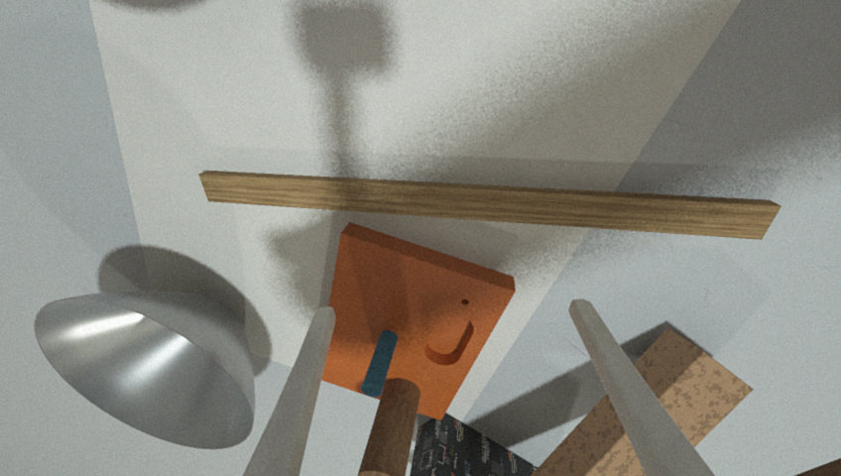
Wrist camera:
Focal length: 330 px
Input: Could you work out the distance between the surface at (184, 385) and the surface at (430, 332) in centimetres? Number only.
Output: 21.7
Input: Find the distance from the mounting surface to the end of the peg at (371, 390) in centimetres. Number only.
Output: 4.0
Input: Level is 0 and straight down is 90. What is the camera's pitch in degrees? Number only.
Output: 59
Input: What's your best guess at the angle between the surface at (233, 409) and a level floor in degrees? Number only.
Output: 54
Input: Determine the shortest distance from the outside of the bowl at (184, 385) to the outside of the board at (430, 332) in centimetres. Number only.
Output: 4.3
